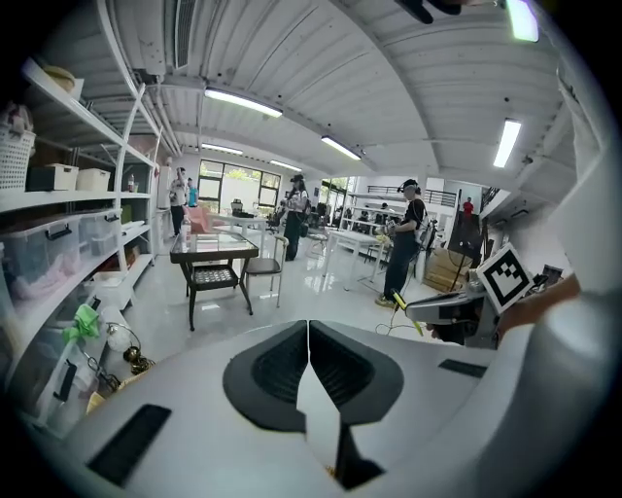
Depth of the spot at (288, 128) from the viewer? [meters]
2.753 m

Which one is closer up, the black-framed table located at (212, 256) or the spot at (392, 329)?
The black-framed table located at (212, 256)

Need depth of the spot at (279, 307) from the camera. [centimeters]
147.7 cm

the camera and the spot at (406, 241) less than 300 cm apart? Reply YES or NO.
YES

